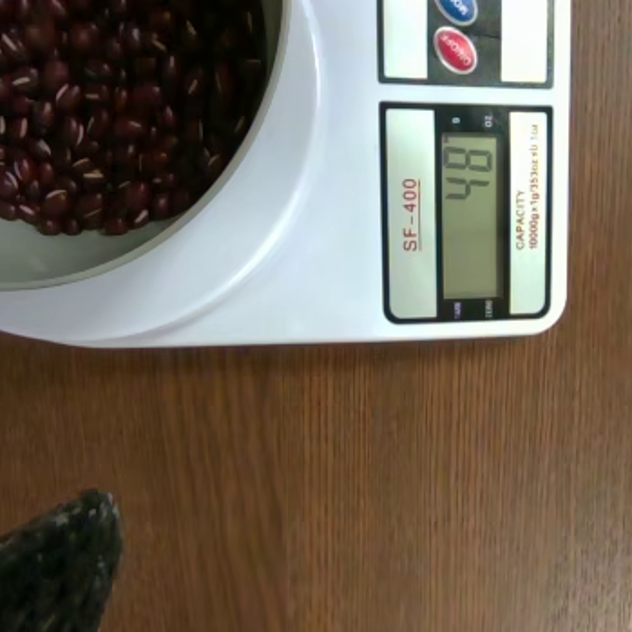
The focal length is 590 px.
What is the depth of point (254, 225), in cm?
16.7
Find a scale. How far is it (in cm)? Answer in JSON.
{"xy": [375, 234], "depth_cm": 18.5}
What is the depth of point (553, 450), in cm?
22.1
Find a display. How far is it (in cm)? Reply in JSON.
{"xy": [471, 265], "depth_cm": 19.1}
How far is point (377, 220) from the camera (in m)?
0.184
